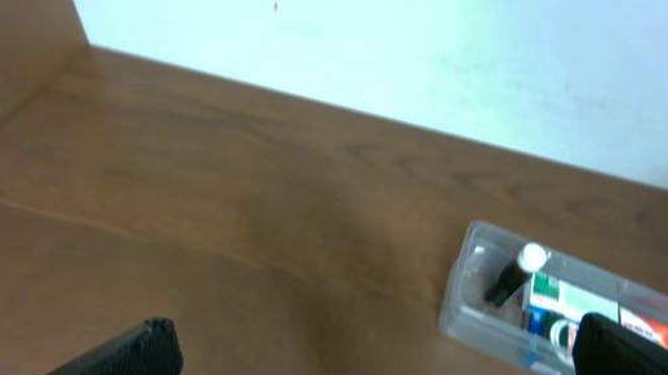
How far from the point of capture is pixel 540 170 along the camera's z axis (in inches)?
29.51

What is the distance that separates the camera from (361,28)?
0.658m

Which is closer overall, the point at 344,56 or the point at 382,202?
the point at 382,202

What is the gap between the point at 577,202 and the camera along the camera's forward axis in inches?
27.96

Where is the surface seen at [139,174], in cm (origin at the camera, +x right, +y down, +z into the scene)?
(-28.6, -1.9, 64.1)

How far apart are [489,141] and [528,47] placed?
0.654ft

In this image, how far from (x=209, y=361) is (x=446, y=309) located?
0.286 metres

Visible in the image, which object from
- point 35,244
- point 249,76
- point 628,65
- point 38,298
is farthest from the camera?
point 249,76

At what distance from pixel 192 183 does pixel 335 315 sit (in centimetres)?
29.1

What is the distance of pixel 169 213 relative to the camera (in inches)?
23.87

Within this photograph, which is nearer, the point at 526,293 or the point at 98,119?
the point at 526,293

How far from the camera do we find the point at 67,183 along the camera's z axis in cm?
61.8

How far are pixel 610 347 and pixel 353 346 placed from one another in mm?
473

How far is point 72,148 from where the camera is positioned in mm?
657

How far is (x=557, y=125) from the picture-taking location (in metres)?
0.705

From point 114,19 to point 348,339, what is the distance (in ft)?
2.204

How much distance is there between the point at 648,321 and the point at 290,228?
1.625 ft

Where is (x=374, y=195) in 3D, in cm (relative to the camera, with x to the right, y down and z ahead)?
(6.6, 1.2, 66.8)

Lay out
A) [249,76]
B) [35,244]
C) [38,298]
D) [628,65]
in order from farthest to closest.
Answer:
1. [249,76]
2. [628,65]
3. [35,244]
4. [38,298]

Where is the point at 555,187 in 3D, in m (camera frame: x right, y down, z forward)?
(0.399, 0.000, 0.726)

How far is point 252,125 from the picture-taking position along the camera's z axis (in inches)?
28.78

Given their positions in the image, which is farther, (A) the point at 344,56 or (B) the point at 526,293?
(A) the point at 344,56

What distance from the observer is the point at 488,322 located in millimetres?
456
